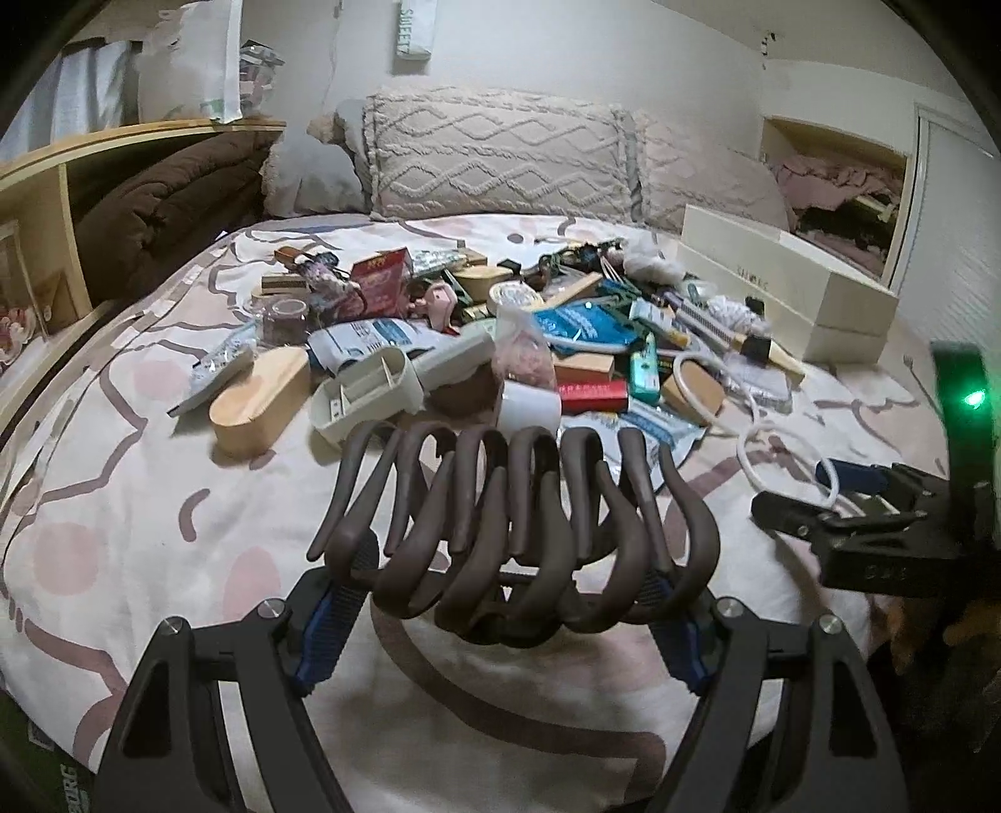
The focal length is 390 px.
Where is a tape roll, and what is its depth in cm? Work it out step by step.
Position in the image: (523, 408)
Opposite edges: (495, 407), (559, 420)
Span in pixels = √((559 - 495)² + (420 - 407)²) = 65 px
Real span ≈ 3.0 cm
Depth = focal length × real span / span in pixels = 390 × 3.0 / 65 = 18.0 cm
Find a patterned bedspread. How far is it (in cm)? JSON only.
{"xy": [592, 735], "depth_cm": 9.7}
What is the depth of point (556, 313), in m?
0.28
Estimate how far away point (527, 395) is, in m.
0.18
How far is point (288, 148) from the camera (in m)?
0.64
